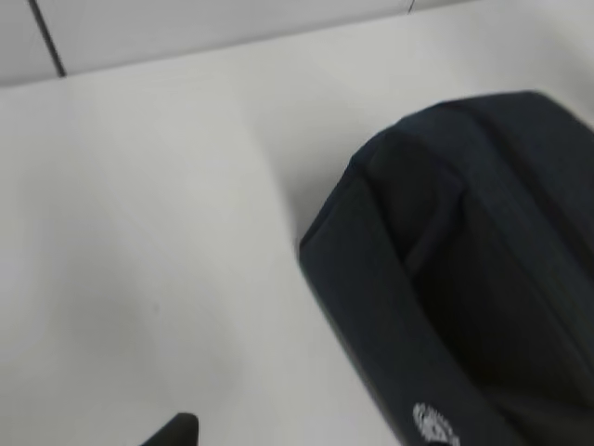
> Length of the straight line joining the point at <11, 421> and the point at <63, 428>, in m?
Straight line: 0.037 m.
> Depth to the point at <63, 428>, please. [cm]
The depth is 33.4 cm.
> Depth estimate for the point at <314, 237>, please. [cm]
37.1 cm from the camera.
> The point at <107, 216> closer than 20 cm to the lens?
No
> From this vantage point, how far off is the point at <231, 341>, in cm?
The camera is 38.0 cm from the point at <231, 341>.
